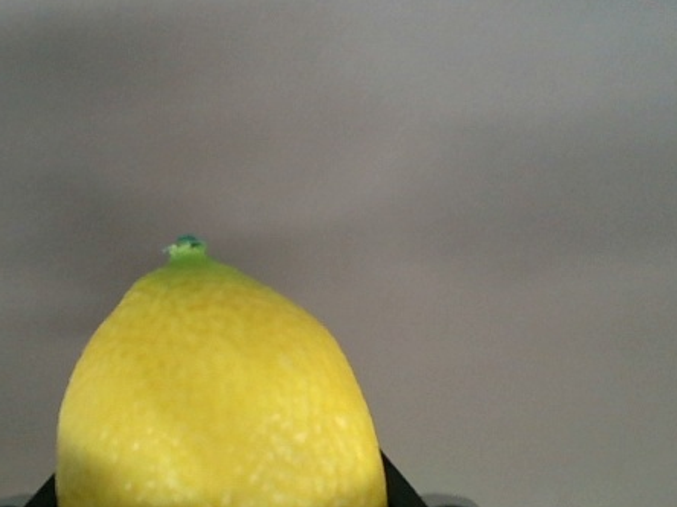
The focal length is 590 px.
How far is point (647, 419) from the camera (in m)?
0.334
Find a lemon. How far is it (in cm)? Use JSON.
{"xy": [218, 474], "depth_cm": 10.3}
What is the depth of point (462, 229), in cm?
28.1
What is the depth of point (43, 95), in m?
0.256
